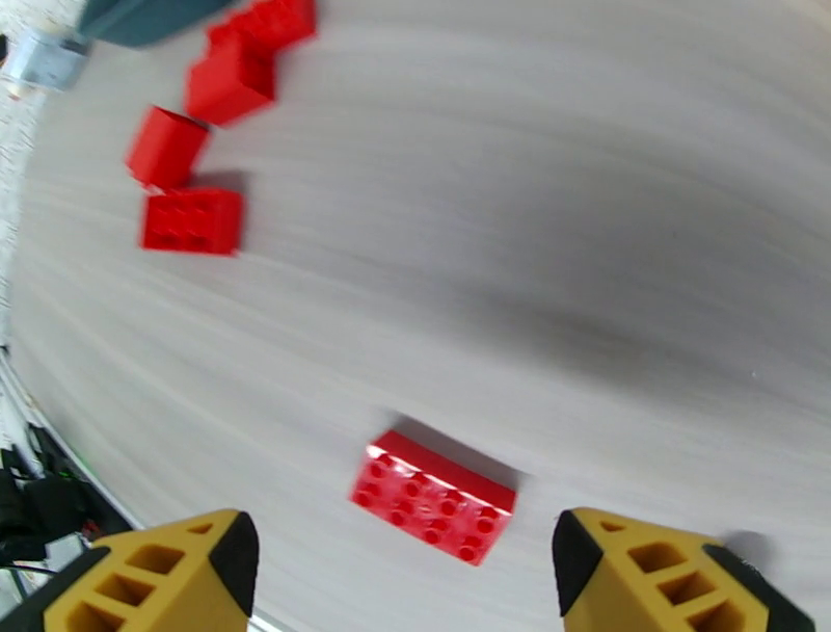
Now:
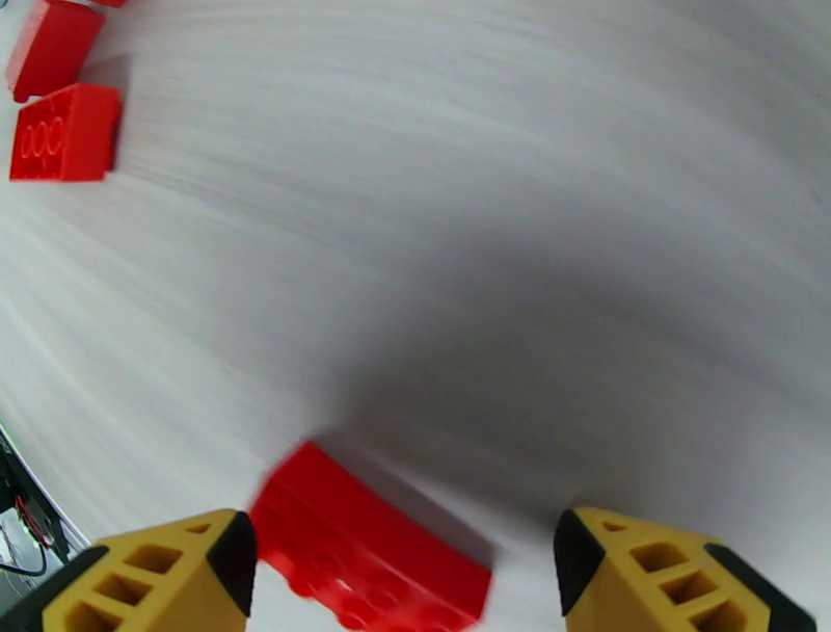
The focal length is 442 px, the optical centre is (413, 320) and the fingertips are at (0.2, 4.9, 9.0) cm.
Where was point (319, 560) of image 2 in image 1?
[407, 500]
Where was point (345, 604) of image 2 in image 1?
[426, 525]
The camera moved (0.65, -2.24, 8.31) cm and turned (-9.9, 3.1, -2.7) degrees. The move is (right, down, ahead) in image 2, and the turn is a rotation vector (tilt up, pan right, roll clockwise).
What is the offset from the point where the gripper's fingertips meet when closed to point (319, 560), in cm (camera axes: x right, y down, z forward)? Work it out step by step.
Match in image 1: (407, 500)
Lens distortion: too large to triangulate
Depth ≈ 9.2 cm
Right of the camera ≈ -2.3 cm
Down from the camera ≈ 5.8 cm
Offset = (right, down, depth) − fingertips = (-2.3, 5.8, 9.2) − (0.2, 4.9, 9.0) = (-2.5, 0.9, 0.2) cm
Between the fingers? maybe
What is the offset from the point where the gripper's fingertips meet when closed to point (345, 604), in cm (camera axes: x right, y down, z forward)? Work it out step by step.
Match in image 1: (426, 525)
Lens distortion: too large to triangulate
Depth ≈ 9.2 cm
Right of the camera ≈ -1.7 cm
Down from the camera ≈ 7.2 cm
Offset = (right, down, depth) − fingertips = (-1.7, 7.2, 9.2) − (0.2, 4.9, 9.0) = (-1.9, 2.3, 0.2) cm
Between the fingers? no
